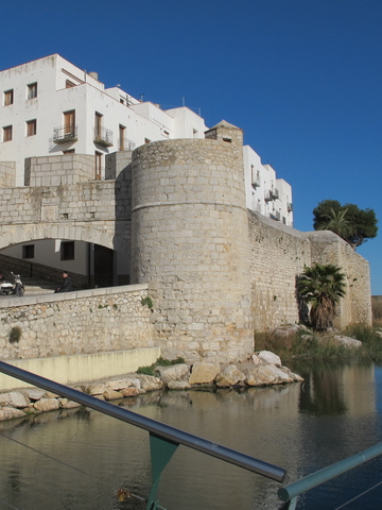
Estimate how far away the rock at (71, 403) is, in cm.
988.3
